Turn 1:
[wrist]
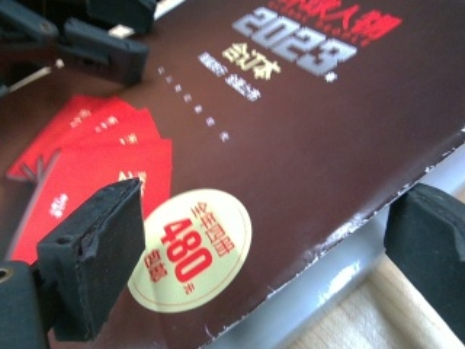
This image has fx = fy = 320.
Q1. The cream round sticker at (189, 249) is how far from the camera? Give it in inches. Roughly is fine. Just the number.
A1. 4

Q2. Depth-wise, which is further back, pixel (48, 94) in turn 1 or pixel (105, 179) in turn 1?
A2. pixel (48, 94) in turn 1

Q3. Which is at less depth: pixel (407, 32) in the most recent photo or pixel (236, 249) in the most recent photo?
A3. pixel (236, 249) in the most recent photo

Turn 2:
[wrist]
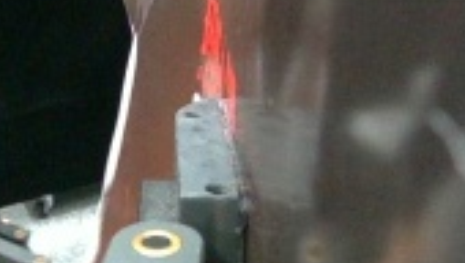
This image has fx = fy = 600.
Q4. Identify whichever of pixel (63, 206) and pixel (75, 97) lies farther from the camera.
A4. pixel (63, 206)

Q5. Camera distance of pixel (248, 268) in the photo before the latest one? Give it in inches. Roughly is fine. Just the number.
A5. 4

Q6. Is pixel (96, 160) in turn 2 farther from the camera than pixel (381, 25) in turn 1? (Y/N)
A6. Y

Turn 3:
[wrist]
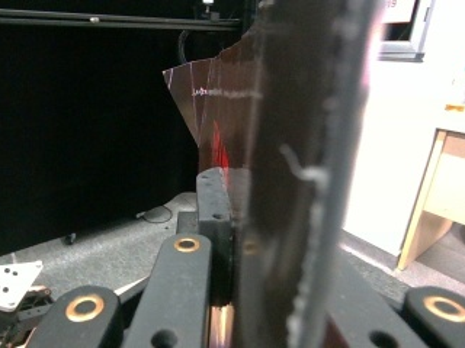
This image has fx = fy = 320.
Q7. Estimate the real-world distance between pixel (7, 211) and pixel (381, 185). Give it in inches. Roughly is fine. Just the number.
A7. 63

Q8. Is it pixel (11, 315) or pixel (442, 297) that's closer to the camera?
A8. pixel (442, 297)

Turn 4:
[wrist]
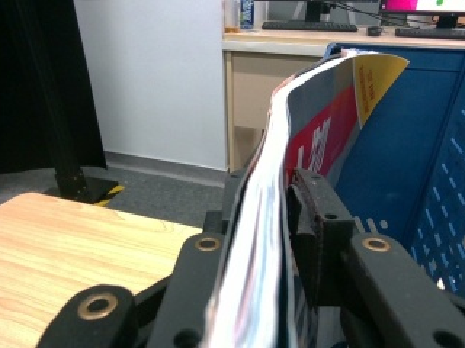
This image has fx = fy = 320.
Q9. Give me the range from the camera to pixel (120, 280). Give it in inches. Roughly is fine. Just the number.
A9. 15

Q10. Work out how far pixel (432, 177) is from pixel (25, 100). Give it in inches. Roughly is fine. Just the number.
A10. 64

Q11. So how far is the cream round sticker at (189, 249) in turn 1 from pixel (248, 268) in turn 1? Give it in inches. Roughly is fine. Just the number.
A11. 1

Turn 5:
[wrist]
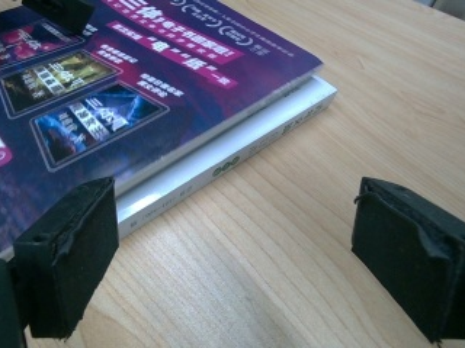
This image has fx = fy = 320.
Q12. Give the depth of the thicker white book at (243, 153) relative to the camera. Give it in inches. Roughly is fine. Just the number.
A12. 8

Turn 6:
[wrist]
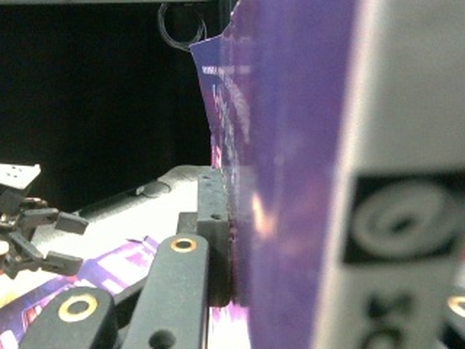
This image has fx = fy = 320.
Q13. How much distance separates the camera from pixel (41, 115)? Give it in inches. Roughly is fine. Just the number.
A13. 49

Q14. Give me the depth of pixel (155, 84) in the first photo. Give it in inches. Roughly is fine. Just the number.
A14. 7

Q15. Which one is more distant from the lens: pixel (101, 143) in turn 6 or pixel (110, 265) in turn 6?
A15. pixel (101, 143) in turn 6

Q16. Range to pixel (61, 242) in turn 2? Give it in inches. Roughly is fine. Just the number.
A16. 60

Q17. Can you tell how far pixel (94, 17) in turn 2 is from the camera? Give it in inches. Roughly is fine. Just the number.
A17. 54

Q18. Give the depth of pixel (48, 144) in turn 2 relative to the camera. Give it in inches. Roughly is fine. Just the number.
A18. 57

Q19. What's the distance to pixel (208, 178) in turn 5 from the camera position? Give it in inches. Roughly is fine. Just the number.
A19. 7

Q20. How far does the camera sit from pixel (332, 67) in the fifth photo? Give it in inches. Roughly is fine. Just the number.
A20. 11

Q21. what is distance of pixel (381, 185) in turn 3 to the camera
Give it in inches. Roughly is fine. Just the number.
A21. 59

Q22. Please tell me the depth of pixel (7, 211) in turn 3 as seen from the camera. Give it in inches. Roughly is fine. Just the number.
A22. 46

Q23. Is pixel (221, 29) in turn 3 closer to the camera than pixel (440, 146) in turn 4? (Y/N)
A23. N

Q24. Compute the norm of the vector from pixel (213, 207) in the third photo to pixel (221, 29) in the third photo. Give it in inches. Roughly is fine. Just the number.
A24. 57

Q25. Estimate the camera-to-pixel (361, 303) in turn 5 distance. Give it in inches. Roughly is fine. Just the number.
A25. 6

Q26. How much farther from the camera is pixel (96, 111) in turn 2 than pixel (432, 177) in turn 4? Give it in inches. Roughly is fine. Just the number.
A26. 50

